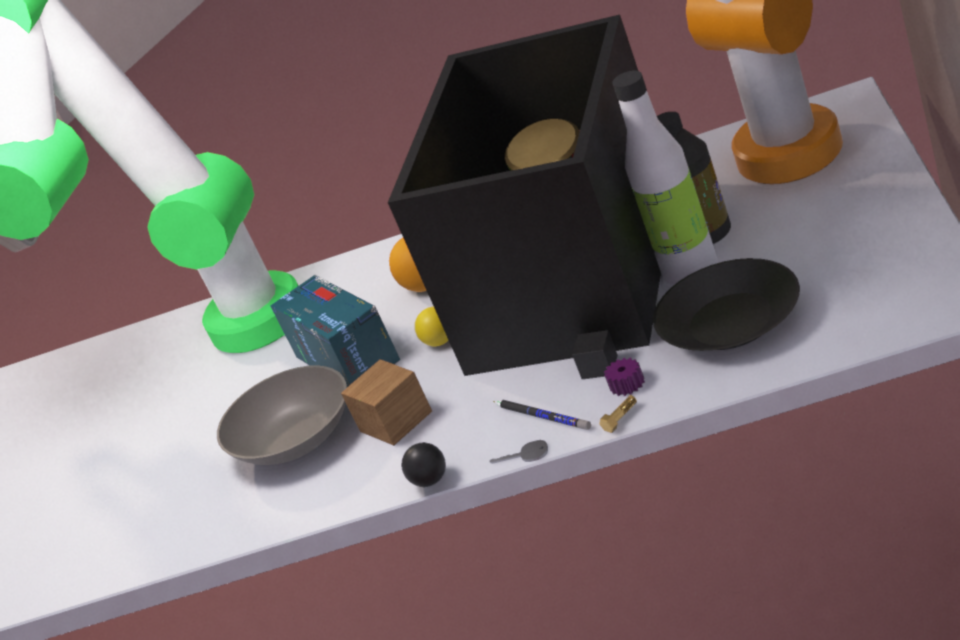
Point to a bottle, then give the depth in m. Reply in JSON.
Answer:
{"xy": [662, 185], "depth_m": 1.624}

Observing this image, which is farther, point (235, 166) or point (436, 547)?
point (436, 547)

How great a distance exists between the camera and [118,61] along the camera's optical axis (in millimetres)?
4821

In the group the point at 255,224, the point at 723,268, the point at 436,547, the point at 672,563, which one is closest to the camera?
the point at 723,268

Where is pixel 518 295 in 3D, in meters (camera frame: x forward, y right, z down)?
(1.618, 0.038, -0.024)

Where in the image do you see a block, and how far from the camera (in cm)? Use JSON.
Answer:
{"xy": [387, 402], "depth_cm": 162.0}

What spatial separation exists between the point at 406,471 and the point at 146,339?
1.881 ft

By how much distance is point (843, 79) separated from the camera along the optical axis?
3349mm

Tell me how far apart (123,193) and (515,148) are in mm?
2561

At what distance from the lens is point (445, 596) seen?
8.183 ft

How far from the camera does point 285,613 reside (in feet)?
8.50

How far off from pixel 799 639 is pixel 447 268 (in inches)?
34.42

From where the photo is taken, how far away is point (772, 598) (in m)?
2.26

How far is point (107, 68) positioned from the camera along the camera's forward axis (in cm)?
174.7

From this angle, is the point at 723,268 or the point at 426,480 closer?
the point at 426,480

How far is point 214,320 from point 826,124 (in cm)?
72.9

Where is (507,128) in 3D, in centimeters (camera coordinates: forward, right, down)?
(184.2, 3.1, -21.6)

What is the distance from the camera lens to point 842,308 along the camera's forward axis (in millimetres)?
1568

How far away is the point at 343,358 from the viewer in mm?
1717
